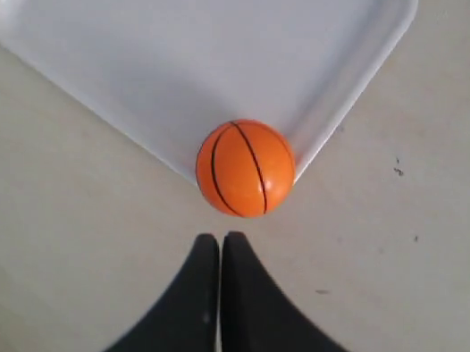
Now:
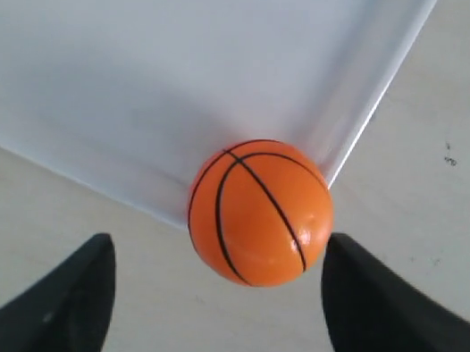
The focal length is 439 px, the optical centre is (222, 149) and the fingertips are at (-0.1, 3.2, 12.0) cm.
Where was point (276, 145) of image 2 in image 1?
[264, 124]
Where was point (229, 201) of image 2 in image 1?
[222, 147]
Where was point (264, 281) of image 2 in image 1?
[238, 210]
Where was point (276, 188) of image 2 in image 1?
[256, 145]
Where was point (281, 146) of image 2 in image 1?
[267, 125]
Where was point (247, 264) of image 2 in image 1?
[228, 193]
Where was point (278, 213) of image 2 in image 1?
[253, 160]
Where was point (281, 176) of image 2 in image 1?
[261, 139]
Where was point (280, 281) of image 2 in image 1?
[249, 214]
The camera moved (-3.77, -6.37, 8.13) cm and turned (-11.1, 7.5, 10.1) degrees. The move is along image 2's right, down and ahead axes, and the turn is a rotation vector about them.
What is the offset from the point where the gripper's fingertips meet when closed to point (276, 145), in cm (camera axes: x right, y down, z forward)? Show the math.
Match in image 1: (264, 124)
Lens distortion: small
Without the rotation = (264, 124) rotated by (11.1, -7.5, -10.1) degrees = (194, 35)
Parallax in y = 35 - 145 = -110 px
Pixels from centre = 35 - 149 = -114 px
Depth = (focal length * move down - pixels from centre * move ahead) / parallax = (439 * (-6.37) - (-114) * 8.13) / (-110) = (-2796.43 - (-926.82)) / (-110) = -1869.61 / (-110) = 17.0 cm
Right of the camera = (x - centre x) * depth / focal length = (276 - 222) * 17.0 / 439 = 2.1 cm
Down from the camera = (y - centre y) * depth / focal length = (145 - 149) * 17.0 / 439 = -0.2 cm
From the fingertips = (right, down, depth) - fingertips = (2.1, -0.2, 17.0) - (-0.1, 3.2, 12.0) = (2.2, -3.4, 5.0) cm
Between the fingers? no
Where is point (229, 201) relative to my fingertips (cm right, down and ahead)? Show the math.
Match in image 1: (222, 147)
Lens distortion: small
Without the rotation = (222, 147) rotated by (11.1, -7.5, -10.1) degrees = (156, 66)
Parallax in y = 66 - 201 = -135 px
Pixels from centre = 66 - 149 = -83 px
Depth = (focal length * move down - pixels from centre * move ahead) / parallax = (439 * (-6.37) - (-83) * 8.13) / (-135) = (-2796.43 - (-674.79)) / (-135) = -2121.64 / (-135) = 15.7 cm
Right of the camera = (x - centre x) * depth / focal length = (229 - 222) * 15.7 / 439 = 0.3 cm
Down from the camera = (y - centre y) * depth / focal length = (201 - 149) * 15.7 / 439 = 1.9 cm
From the fingertips = (right, down, depth) - fingertips = (0.3, 1.9, 15.7) - (-0.1, 3.2, 12.0) = (0.4, -1.3, 3.7) cm
Between the fingers? no
